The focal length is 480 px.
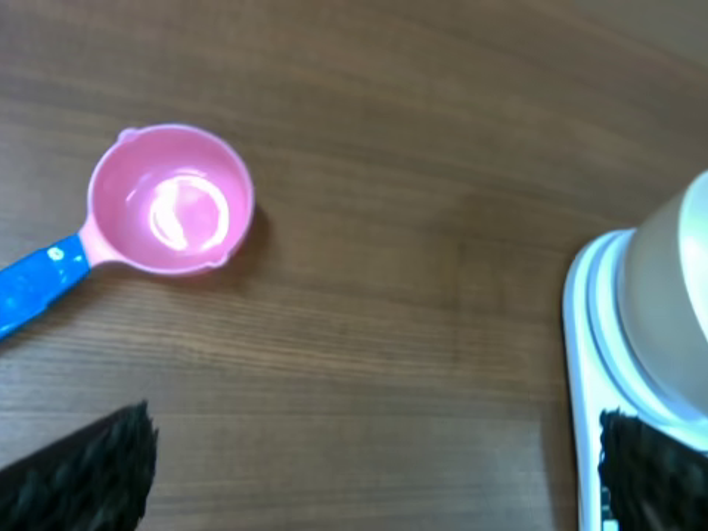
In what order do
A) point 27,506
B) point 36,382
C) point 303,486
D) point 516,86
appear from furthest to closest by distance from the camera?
point 516,86
point 303,486
point 36,382
point 27,506

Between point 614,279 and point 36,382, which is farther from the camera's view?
point 614,279

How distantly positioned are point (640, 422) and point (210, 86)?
293 millimetres

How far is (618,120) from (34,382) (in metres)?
0.481

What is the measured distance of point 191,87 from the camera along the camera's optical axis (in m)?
0.296

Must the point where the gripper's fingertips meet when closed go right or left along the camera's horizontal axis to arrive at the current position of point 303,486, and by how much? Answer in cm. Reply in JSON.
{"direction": "left", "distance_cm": 3.1}

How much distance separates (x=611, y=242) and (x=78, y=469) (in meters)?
0.343

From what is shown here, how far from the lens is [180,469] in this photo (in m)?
0.231

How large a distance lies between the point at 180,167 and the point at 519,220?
0.769 ft

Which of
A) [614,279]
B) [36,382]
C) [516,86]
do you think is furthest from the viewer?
[516,86]

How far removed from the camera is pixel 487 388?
0.978 ft

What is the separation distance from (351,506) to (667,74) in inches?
20.65

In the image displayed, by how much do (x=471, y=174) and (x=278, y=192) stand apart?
145 mm

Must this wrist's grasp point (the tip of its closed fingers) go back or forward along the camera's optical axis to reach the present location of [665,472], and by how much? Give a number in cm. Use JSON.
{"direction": "back", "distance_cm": 2.1}

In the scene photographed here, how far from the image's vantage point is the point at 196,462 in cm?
23.4

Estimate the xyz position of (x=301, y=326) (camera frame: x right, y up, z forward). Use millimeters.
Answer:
(-29, -34, 272)

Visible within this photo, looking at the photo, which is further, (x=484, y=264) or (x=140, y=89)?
(x=484, y=264)

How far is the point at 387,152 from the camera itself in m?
0.329

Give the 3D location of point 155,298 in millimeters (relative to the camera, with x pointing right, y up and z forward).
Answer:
(-101, -17, 251)

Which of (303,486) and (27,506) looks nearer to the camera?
(27,506)

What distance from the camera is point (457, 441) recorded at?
281mm

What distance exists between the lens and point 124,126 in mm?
275

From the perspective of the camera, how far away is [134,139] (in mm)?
236

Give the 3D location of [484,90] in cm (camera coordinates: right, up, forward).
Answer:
(10.6, 14.1, 38.0)

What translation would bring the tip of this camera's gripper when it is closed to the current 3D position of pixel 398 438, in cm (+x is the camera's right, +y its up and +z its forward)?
(2.0, -6.4, 17.5)

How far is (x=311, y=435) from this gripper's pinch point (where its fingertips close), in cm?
17.2

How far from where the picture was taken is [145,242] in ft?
0.808
